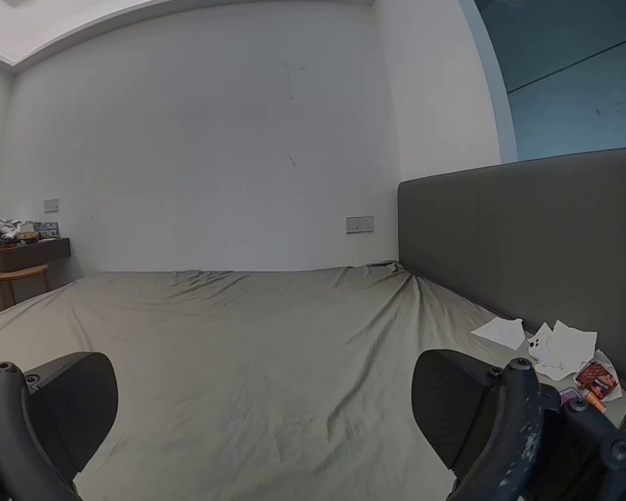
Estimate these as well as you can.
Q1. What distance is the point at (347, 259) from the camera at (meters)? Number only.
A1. 1.62

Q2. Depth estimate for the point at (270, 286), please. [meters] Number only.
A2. 1.28

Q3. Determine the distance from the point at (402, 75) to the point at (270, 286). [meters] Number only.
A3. 1.44

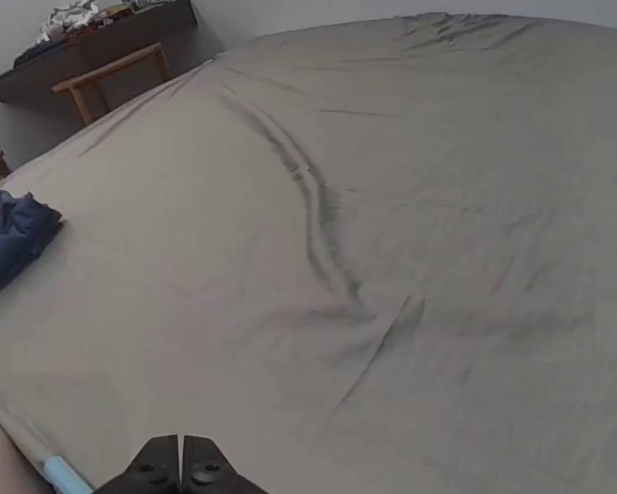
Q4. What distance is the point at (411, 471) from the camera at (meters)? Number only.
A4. 0.22

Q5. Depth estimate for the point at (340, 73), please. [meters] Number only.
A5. 0.86

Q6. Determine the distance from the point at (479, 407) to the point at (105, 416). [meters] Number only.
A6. 0.26

